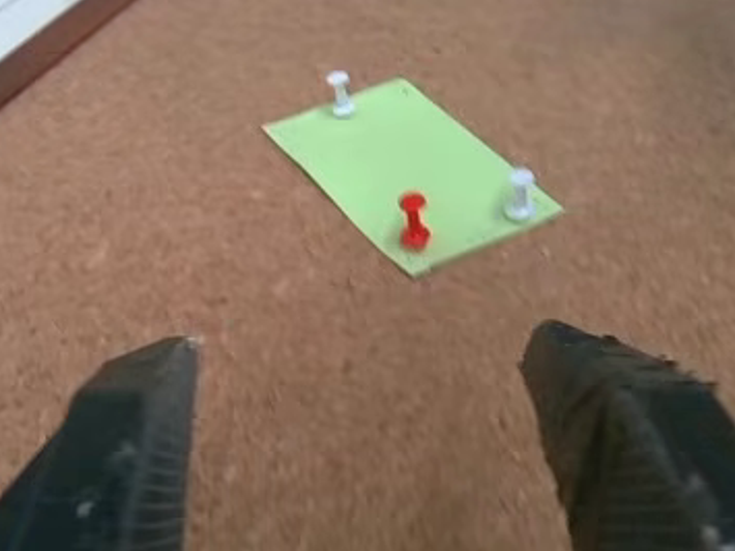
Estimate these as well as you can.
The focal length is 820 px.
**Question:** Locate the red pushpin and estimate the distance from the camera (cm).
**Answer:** (410, 222), 20.2 cm

